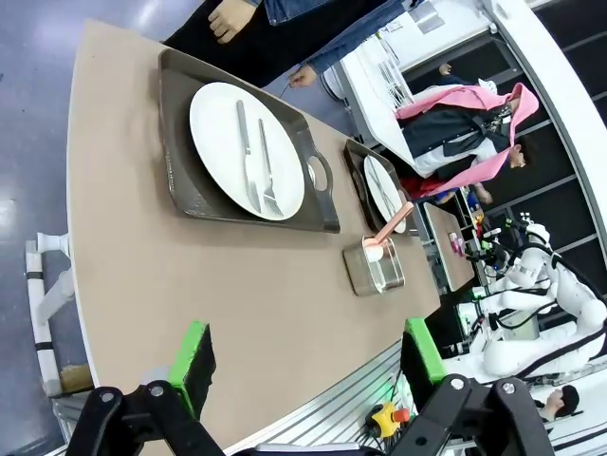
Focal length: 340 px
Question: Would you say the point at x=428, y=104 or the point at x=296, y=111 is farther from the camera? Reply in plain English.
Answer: Of the two, the point at x=428, y=104 and the point at x=296, y=111, the farther is the point at x=428, y=104.

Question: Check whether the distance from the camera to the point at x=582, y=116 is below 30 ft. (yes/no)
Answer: Yes.

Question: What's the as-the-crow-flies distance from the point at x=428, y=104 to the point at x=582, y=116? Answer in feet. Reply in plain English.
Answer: The distance of the point at x=428, y=104 from the point at x=582, y=116 is about 11.2 ft.

